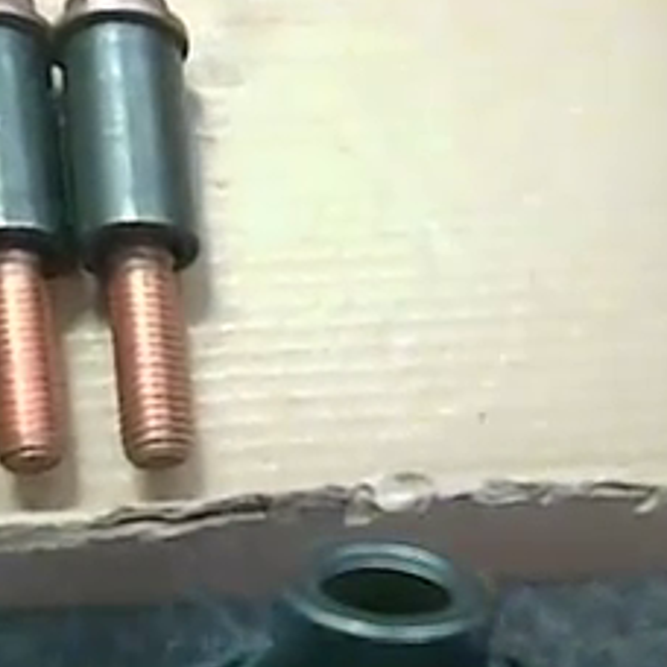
Operator: What gripper opening do I need for the dark cylindrical metal sleeve @ column 124, row 62? Tell me briefly.
Robot: 0.7 in wide.
Operator: How far does the cardboard box @ column 645, row 232 lie from the point of view of this shot? Tell me briefly.
Robot: It's about 8.0 in away.
